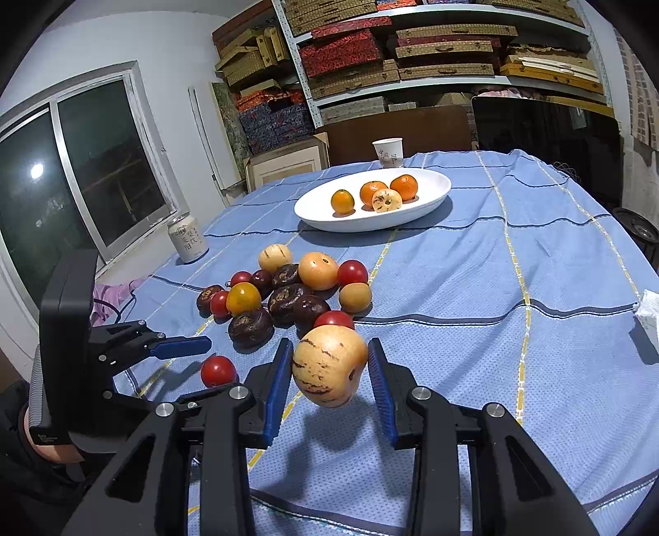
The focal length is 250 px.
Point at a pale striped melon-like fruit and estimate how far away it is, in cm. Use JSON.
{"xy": [330, 371], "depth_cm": 10.2}
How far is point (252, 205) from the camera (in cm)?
64.6
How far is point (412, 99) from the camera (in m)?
1.115
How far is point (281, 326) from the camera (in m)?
0.235
